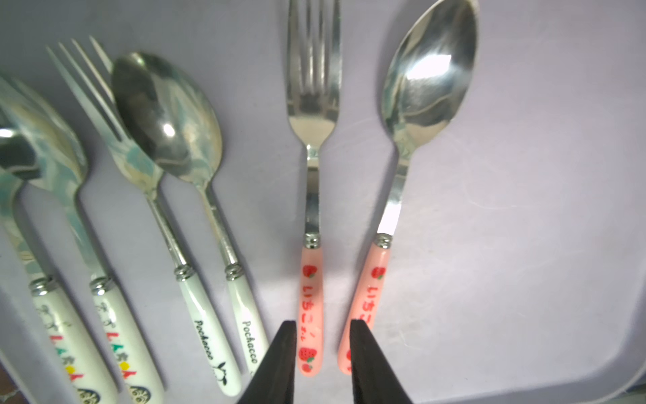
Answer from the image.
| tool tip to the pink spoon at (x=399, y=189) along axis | 4.3 centimeters |
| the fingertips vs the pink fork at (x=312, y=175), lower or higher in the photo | lower |
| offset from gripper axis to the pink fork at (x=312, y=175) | left by 0.5 centimeters; up by 4.9 centimeters |
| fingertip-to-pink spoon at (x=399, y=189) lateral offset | right by 3.9 centimeters |
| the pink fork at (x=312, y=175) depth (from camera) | 10.9 centimeters |
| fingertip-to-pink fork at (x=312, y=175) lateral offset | left by 0.5 centimeters |
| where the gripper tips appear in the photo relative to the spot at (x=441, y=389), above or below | above |
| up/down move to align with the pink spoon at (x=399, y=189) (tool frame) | up by 4.1 centimeters |
